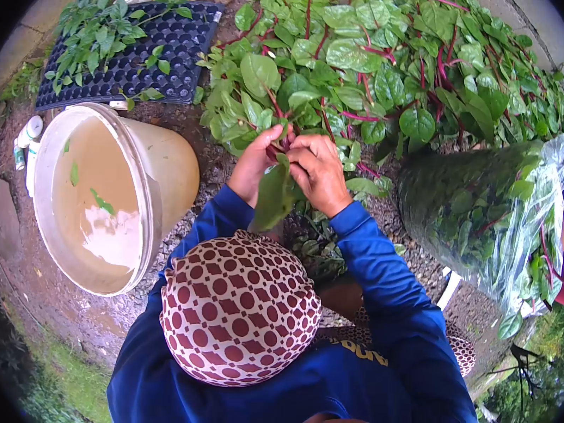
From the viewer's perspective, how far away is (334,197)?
1.008 ft

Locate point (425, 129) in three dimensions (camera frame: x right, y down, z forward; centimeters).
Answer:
(29.3, -17.0, 34.9)

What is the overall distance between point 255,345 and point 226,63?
439 millimetres

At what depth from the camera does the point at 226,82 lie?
0.349 m

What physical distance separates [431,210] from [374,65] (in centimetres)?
33.3

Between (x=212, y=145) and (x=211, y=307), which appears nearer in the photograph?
(x=211, y=307)

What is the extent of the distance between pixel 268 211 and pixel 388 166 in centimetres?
42.6

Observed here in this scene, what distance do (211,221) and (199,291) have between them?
0.209m

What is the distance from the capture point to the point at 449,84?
0.289m

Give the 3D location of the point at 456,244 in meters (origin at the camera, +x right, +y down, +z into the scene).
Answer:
(0.335, 0.064, 0.314)

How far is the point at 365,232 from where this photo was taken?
0.303 meters

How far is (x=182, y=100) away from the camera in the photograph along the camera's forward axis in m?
0.397

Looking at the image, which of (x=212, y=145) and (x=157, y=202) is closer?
(x=157, y=202)

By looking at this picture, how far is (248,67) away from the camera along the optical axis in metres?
0.329

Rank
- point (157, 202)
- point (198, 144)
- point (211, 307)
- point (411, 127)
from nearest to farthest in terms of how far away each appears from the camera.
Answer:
point (211, 307)
point (157, 202)
point (411, 127)
point (198, 144)

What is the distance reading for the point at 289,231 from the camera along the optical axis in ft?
1.862

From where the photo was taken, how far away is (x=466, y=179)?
28.3cm

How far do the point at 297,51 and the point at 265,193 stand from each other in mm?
334

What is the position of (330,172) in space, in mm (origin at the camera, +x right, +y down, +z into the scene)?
(67, -54, 294)

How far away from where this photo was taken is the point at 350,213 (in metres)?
0.314

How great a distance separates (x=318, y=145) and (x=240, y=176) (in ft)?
0.403

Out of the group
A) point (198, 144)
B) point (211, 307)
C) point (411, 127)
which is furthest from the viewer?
point (198, 144)
